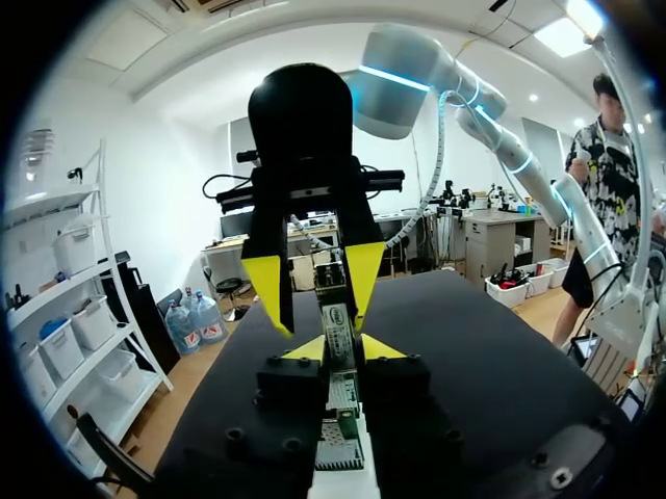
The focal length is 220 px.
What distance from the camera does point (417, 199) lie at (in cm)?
292.3

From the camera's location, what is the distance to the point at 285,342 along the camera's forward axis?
0.449m

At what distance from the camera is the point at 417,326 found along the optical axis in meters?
0.441

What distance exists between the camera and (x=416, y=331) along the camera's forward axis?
425 millimetres

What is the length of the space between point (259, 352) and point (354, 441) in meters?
0.348

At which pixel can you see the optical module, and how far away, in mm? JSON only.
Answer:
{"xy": [334, 327], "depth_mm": 100}

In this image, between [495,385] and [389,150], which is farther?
[389,150]

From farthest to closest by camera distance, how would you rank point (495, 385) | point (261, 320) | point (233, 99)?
point (233, 99)
point (261, 320)
point (495, 385)

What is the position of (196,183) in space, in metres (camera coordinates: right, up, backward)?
(-1.971, 0.949, -2.346)

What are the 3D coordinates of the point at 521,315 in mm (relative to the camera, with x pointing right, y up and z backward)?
(1501, -517, -1329)

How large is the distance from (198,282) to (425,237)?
116.93 inches

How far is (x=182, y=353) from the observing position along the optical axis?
1.429 metres

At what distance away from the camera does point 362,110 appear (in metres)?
0.237

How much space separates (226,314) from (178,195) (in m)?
1.531

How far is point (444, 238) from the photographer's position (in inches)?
107.25

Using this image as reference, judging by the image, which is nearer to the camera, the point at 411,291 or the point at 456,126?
the point at 411,291

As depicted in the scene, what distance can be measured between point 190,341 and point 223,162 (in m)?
2.594

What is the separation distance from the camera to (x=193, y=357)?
4.661 feet
